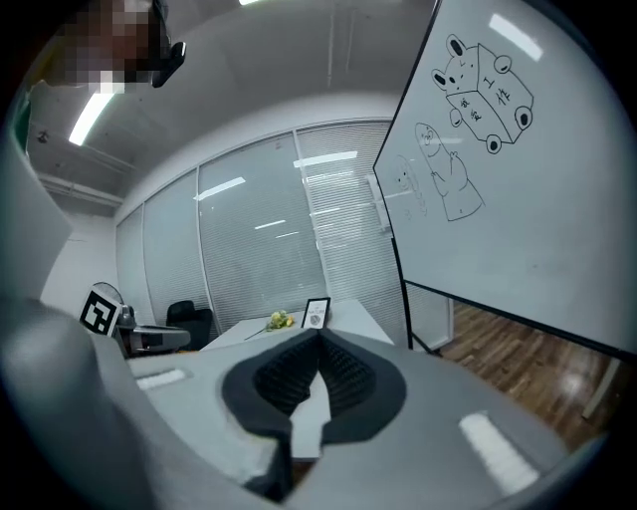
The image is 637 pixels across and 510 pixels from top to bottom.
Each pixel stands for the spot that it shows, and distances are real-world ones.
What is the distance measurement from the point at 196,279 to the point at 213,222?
59.5cm

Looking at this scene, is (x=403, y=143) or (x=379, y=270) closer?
(x=403, y=143)

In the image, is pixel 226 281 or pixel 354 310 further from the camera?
pixel 226 281

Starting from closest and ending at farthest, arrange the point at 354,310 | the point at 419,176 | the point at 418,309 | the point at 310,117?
1. the point at 419,176
2. the point at 354,310
3. the point at 418,309
4. the point at 310,117

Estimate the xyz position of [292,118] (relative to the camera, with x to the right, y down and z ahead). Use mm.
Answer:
(-298, -1488, 1301)

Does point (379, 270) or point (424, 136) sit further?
point (379, 270)

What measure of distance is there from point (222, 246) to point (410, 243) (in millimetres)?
1517

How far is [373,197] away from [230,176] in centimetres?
140.4

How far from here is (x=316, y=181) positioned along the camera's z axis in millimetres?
1255

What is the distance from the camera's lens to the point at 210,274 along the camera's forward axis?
124.7 cm

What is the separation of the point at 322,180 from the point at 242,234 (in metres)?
0.865

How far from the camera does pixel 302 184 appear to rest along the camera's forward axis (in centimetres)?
125.8

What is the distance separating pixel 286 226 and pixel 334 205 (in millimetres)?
452

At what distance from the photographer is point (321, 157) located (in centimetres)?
126.7

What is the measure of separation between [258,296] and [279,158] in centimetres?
129.2

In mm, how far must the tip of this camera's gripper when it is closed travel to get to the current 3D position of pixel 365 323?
728

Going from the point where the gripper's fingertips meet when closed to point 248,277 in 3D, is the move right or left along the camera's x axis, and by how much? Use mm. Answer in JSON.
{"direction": "left", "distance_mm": 615}

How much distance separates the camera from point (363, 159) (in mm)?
1256

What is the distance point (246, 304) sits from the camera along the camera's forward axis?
122.4 centimetres

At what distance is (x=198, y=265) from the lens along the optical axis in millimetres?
1254

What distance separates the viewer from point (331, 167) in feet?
4.130

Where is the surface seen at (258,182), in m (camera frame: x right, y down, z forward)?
(-0.572, -0.665, 1.274)

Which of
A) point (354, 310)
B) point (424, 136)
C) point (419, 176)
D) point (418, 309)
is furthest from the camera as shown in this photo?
point (418, 309)

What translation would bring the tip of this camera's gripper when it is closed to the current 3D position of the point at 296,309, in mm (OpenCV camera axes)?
(-188, 414, 1103)

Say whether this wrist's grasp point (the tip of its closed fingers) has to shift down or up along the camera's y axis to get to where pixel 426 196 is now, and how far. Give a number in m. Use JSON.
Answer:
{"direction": "up", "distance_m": 0.313}

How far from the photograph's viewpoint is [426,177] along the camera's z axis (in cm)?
53.3

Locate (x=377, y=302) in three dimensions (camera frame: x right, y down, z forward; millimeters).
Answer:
(494, 411, 1191)
